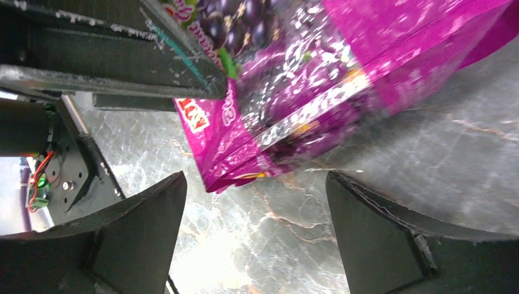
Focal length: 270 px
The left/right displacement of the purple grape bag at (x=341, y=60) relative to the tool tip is 1.2 in to the right.
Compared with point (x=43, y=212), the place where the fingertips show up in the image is higher.
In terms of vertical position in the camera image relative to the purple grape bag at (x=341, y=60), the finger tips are further down.
